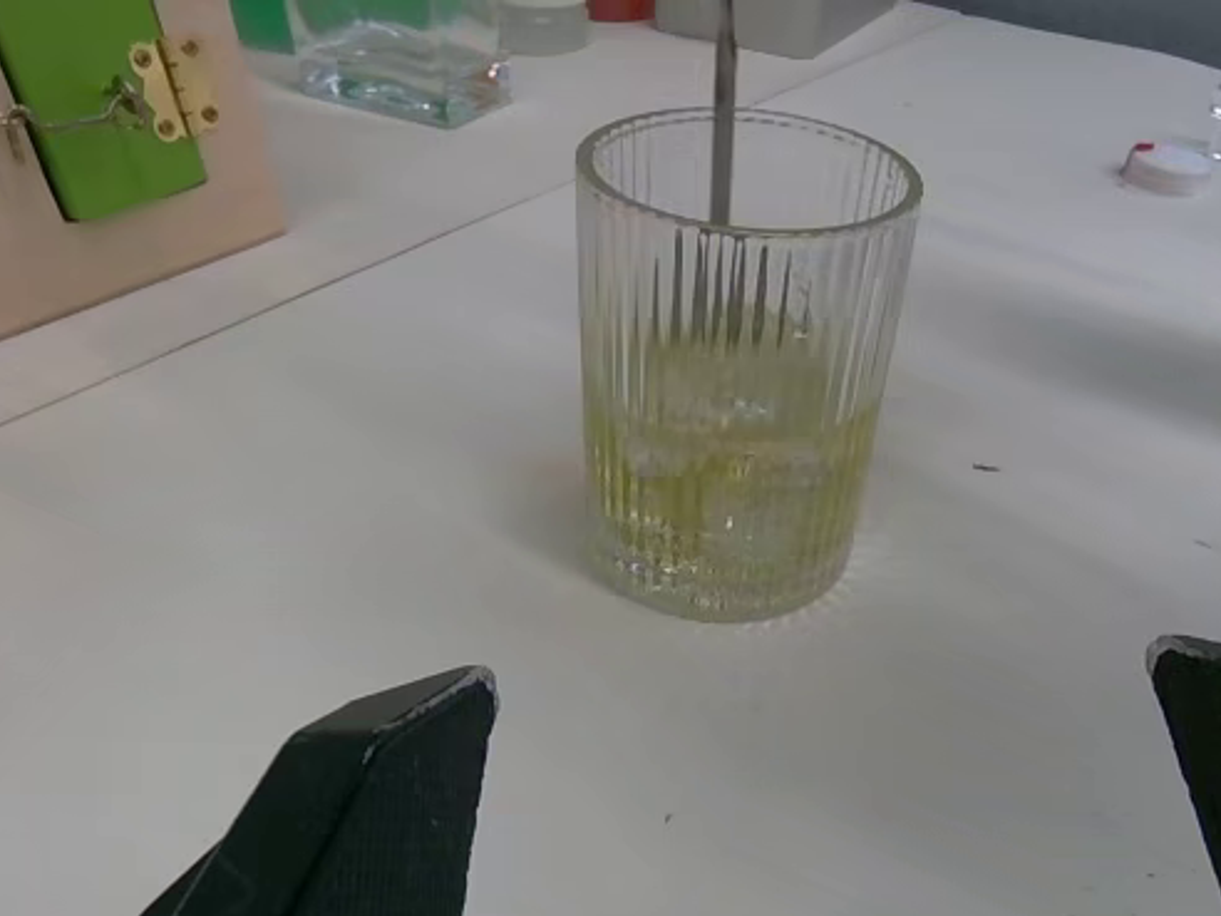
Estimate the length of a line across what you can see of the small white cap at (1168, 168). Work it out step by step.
Actual size ≈ 3.8 cm
Edge pixels: (1126, 160), (1209, 176)
Size in pixels = √((1209 − 1126)² + (176 − 160)²) = 85 px
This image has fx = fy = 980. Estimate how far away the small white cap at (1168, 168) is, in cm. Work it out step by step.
Distance = focal length × actual size ÷ size in pixels = 980 × 3.8 ÷ 85 = 43.8 cm
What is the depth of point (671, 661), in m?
0.225
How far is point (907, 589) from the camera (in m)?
0.246
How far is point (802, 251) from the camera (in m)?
0.184
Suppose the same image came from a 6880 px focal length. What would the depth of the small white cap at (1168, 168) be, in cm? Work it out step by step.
Distance = focal length × actual size ÷ size in pixels = 6880 × 3.8 ÷ 85 = 307.6 cm
